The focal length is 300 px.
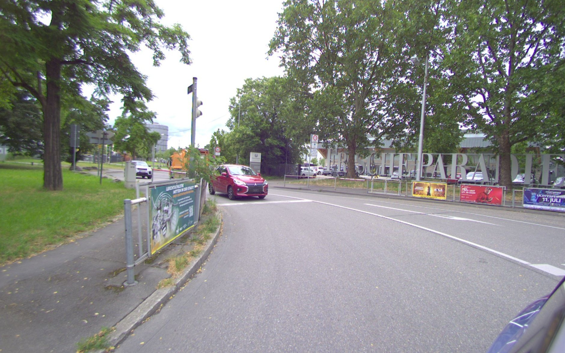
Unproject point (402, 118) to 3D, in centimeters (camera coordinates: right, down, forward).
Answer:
(1204, -560, 2996)

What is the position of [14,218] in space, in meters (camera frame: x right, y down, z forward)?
(-4.86, 0.74, 5.37)

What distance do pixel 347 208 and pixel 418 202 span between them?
5524 millimetres

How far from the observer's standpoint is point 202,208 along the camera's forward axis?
7315 millimetres

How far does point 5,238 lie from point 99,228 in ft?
4.83

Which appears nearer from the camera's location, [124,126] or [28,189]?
[28,189]

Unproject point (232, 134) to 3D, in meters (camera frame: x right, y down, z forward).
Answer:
(-5.91, -4.73, 35.04)

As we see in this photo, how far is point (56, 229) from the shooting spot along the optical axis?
509 cm

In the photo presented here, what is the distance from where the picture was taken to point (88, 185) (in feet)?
38.4

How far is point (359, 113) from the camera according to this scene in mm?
25631

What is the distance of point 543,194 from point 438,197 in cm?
452

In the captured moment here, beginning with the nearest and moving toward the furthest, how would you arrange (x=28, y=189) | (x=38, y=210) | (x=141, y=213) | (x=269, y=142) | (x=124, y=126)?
(x=141, y=213), (x=38, y=210), (x=28, y=189), (x=269, y=142), (x=124, y=126)

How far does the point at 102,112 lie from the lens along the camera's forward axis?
41253 mm

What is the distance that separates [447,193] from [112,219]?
16.3 metres

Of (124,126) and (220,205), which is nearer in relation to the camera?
(220,205)

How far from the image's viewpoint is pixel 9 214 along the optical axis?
5775 mm

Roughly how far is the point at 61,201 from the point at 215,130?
43799 millimetres

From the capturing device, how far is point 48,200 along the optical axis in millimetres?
7382

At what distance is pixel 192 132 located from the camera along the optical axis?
7.77 meters

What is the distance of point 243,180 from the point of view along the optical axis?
40.3 ft

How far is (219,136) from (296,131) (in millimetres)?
26055

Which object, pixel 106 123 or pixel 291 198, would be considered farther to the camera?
pixel 106 123

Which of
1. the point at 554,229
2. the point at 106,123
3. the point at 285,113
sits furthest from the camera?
the point at 106,123
